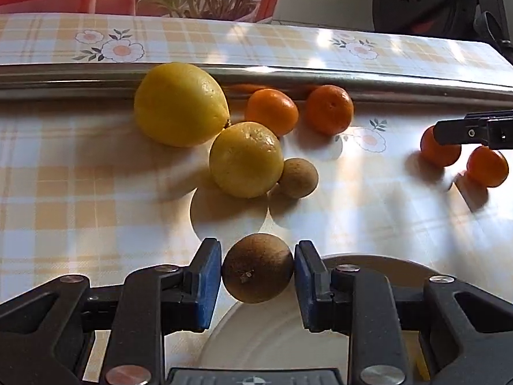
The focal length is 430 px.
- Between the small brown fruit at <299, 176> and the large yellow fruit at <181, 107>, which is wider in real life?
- The large yellow fruit.
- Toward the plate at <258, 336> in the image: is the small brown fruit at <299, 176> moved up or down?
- Down.
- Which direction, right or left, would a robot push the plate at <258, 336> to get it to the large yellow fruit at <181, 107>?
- Left.
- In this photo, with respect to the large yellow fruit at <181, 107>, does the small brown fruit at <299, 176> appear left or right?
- Right.
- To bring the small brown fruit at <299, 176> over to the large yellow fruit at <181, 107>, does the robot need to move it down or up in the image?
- Up.
